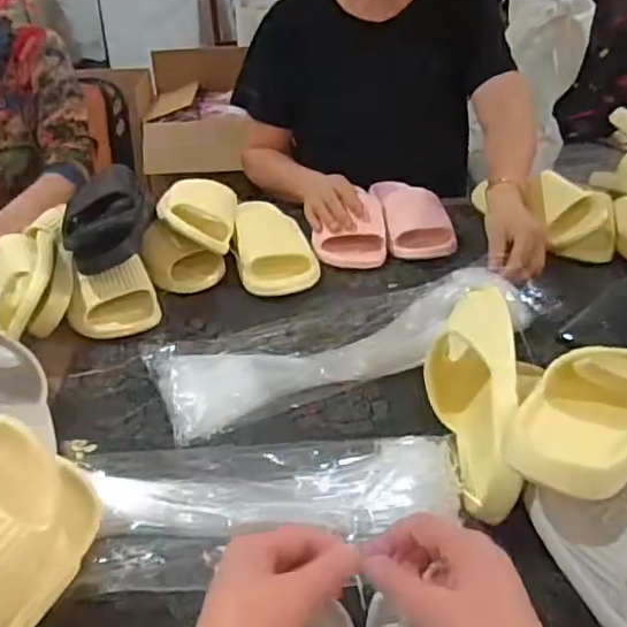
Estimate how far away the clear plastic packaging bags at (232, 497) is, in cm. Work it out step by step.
Endpoints: (101, 523), (459, 505)
Real size ≈ 30.0 cm
Apparent size = √((459 - 101)² + (523 - 505)²) = 358 px
Focal length ≈ 670 px
Depth = focal length × real size / apparent size = 670 × 30.0 / 358 = 56.1 cm
